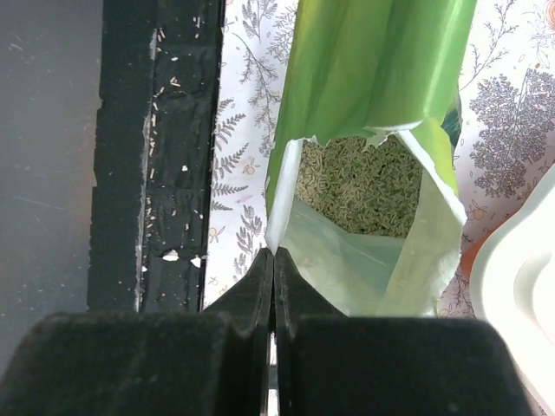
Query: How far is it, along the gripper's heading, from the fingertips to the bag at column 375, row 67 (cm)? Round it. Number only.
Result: 2
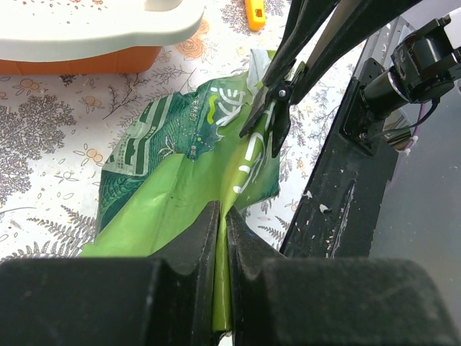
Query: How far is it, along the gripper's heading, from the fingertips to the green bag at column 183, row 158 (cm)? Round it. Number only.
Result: 5
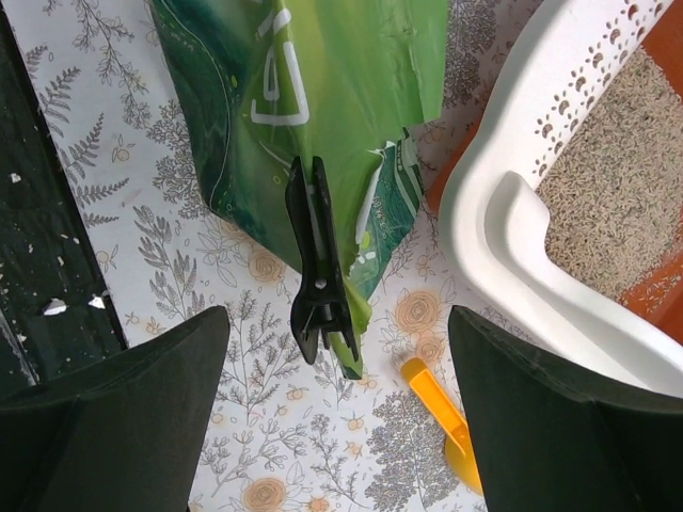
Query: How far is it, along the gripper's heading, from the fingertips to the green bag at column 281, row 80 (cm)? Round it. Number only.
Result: 3
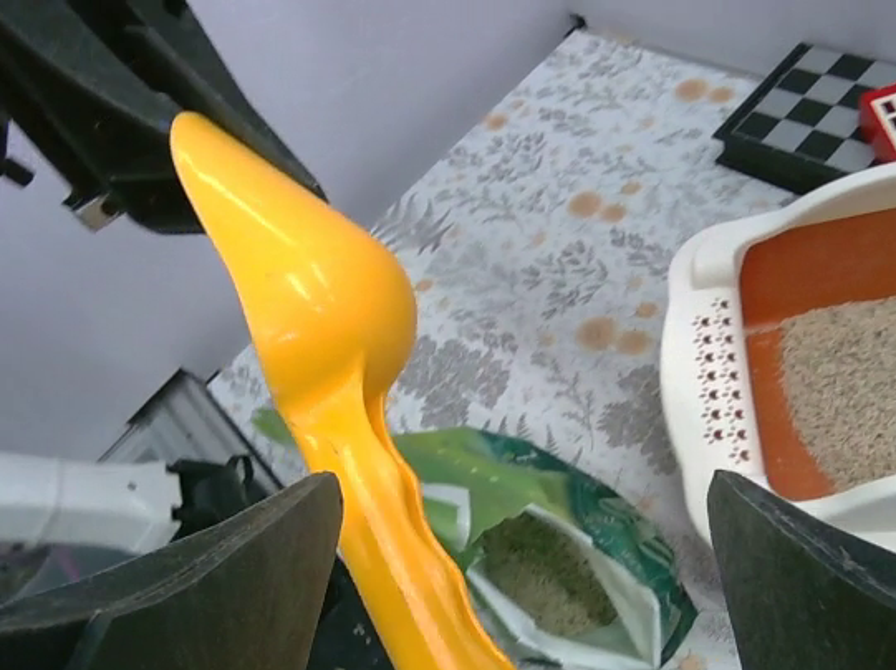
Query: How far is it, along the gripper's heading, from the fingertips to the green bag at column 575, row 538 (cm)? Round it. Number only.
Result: 9
